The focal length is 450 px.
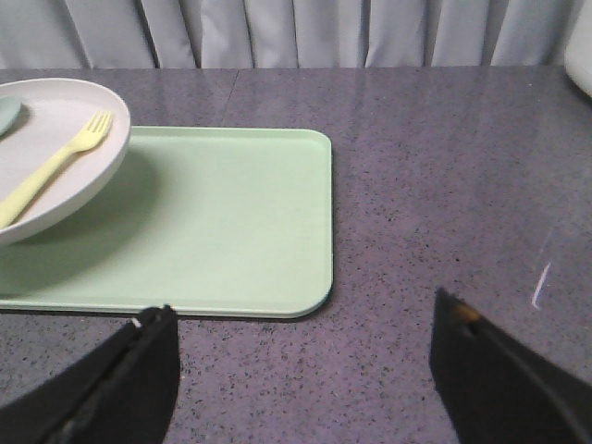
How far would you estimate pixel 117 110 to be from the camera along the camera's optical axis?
43.9cm

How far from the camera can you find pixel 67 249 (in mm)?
394

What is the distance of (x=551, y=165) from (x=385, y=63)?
0.982 feet

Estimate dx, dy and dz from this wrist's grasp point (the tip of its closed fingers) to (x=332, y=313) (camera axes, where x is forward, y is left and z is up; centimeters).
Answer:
(22.0, -2.6, -4.3)

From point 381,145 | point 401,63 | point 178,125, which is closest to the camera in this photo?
point 381,145

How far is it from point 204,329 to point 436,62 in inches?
21.49

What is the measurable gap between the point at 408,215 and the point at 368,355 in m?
0.16

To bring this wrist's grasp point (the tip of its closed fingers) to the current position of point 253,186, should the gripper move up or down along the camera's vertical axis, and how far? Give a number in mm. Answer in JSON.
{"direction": "up", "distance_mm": 57}

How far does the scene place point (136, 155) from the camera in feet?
1.66

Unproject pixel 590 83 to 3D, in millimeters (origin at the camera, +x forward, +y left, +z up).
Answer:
(554, -359, 154)

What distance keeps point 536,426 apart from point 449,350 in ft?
0.11

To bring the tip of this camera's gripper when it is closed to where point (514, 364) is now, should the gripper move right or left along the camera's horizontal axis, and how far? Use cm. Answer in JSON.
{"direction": "right", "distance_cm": 3.6}

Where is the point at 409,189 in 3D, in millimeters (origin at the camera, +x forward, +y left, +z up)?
(452, -115, 22)

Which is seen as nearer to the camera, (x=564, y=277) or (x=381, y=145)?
(x=564, y=277)

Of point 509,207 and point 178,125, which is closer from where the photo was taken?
point 509,207

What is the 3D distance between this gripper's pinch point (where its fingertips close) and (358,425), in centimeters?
18.7

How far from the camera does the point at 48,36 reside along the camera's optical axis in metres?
0.69

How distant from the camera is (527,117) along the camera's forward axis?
0.56 metres

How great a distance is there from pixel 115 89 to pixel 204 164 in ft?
0.83

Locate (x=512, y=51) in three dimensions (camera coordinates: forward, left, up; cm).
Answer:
(67.3, -32.2, 23.4)

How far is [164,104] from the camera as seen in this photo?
61.0 centimetres

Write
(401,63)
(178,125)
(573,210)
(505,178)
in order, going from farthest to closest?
(401,63) > (178,125) > (505,178) > (573,210)

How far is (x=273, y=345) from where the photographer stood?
1.039ft

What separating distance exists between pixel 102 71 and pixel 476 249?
59.7 centimetres

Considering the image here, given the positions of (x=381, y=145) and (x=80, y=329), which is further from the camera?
(x=381, y=145)

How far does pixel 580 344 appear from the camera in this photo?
0.31 meters

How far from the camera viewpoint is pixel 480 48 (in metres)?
0.67
